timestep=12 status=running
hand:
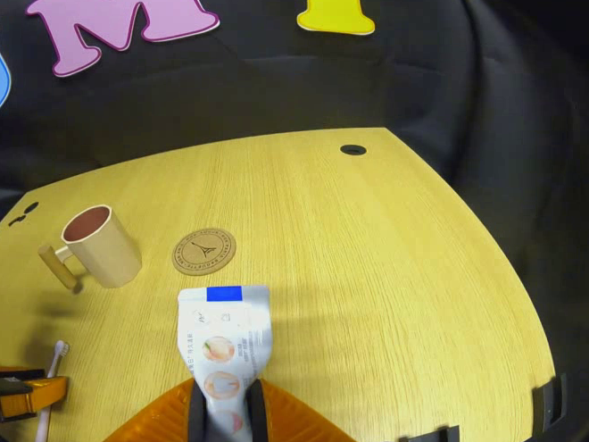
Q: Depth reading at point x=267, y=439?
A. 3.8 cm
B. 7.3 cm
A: B
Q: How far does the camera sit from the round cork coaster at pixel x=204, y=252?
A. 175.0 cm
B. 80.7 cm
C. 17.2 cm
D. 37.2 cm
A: D
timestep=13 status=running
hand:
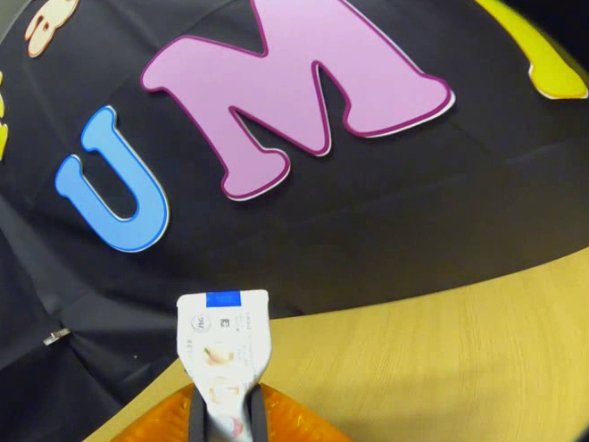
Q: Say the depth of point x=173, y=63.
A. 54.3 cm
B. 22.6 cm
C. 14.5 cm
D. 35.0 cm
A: D
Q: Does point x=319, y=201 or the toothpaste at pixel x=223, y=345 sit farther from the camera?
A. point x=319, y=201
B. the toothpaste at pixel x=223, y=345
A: A
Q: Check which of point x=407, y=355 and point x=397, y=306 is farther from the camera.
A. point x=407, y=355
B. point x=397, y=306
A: B
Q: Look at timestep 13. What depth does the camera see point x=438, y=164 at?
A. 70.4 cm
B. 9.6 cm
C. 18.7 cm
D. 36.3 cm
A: D
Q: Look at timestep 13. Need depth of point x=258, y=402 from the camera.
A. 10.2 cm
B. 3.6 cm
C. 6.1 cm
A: A
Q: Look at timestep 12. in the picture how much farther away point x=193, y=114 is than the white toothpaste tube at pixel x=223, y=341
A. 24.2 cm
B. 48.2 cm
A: B
